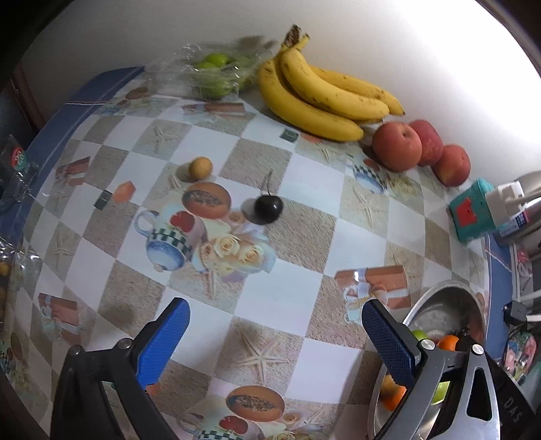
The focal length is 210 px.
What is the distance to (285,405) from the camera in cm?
14.6

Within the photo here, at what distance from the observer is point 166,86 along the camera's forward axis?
244 mm

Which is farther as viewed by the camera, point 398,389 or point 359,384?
point 359,384

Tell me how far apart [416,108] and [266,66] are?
270mm

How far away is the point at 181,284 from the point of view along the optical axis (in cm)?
17.1

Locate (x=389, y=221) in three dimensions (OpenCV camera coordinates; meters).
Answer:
(0.138, -0.020, 0.222)

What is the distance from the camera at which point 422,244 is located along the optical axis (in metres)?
0.220

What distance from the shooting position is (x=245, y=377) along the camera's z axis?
0.151m

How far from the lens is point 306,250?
0.197 m

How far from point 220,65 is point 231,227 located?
299mm

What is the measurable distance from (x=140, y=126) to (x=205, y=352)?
295 millimetres

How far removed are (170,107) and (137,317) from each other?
287 mm

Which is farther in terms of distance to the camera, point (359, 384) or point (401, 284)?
point (401, 284)

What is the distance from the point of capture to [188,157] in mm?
212

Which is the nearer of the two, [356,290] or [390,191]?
[356,290]

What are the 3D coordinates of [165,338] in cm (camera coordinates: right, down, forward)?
(-4.9, 4.6, 7.7)

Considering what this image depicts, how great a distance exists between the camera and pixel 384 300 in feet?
0.625

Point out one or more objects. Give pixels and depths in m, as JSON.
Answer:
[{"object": "small brown fruit", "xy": [200, 168], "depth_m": 0.188}, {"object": "dark plum", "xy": [268, 209], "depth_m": 0.186}, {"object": "bowl", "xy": [440, 301], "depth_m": 0.188}]
